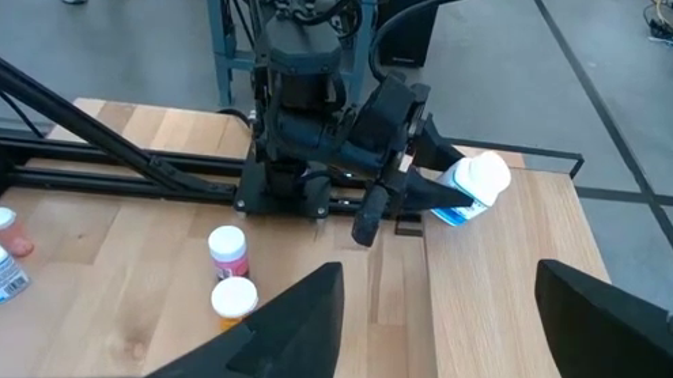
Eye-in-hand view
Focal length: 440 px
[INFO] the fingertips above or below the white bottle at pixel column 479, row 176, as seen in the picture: below
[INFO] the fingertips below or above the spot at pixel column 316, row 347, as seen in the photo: above
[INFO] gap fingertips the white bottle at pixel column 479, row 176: 32.6 centimetres
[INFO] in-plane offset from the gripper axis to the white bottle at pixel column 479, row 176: 6.2 centimetres to the right and 6.7 centimetres down
